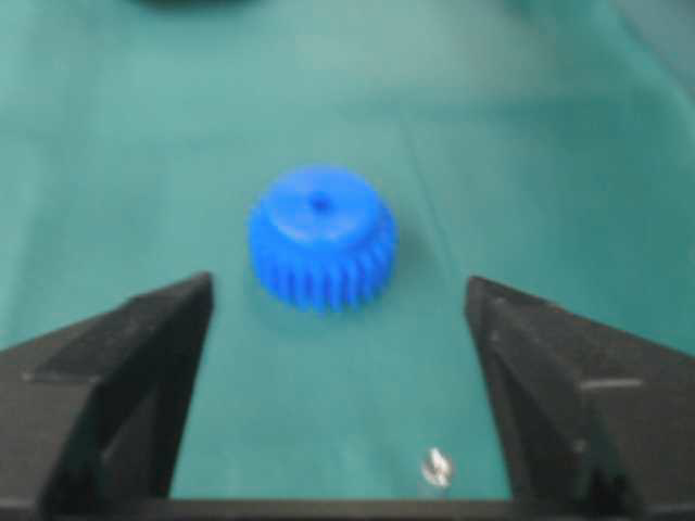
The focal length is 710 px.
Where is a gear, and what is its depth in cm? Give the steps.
Pixel: (321, 230)
Opposite edges: (250, 238), (396, 238)
Apparent span = 396 - 250 = 146 px
True span ~ 7.8 cm
Depth = focal length * true span / apparent span = 710 * 7.8 / 146 = 37.9 cm
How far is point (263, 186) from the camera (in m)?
0.445
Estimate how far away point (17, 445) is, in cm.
7.3
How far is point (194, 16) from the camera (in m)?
0.588
